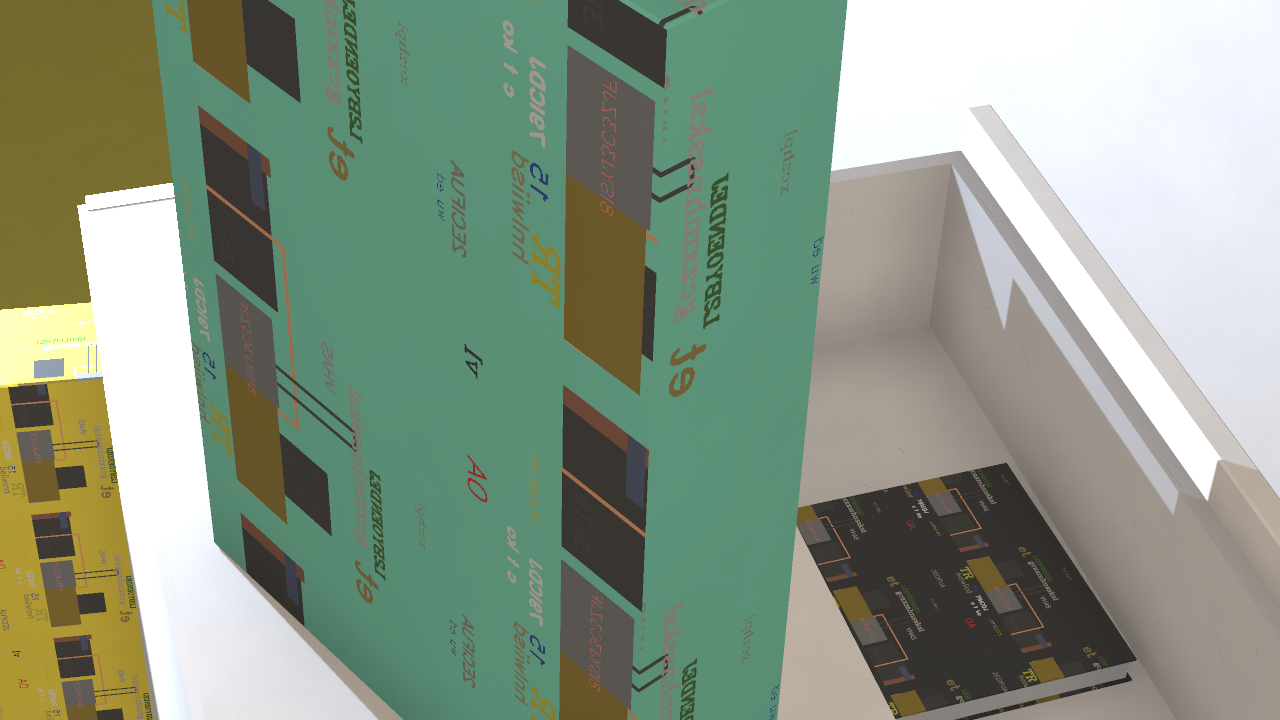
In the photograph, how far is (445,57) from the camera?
569mm

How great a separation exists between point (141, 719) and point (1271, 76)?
0.64 m

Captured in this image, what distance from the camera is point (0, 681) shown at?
3.770ft

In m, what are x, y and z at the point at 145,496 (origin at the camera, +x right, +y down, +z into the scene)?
(-0.168, 0.046, 0.825)

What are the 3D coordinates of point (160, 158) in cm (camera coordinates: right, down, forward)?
(-58.0, -24.4, 294.6)

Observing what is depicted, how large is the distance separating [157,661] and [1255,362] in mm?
636

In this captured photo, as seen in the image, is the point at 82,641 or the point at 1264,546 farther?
the point at 82,641

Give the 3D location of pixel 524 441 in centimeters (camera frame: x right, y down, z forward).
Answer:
(-2.9, 2.1, 61.8)

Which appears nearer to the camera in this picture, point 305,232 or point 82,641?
point 305,232

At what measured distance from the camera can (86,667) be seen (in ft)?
3.78

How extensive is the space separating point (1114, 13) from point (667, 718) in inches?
28.41

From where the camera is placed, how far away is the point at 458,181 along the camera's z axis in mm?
589

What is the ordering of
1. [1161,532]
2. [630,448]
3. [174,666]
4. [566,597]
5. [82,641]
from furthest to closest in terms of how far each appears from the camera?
[82,641], [1161,532], [174,666], [566,597], [630,448]

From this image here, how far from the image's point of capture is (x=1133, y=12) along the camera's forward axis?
4.129 feet

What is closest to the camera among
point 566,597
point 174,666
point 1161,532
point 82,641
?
point 566,597

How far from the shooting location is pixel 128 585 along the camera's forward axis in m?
1.12

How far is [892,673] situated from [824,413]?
0.539ft

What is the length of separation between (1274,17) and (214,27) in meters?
0.69

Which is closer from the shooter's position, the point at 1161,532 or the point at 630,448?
the point at 630,448

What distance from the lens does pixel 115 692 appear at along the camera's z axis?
116.7 cm

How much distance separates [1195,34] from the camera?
1.24m

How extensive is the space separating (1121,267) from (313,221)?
2.544 feet

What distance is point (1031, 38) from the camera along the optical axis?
1.32m
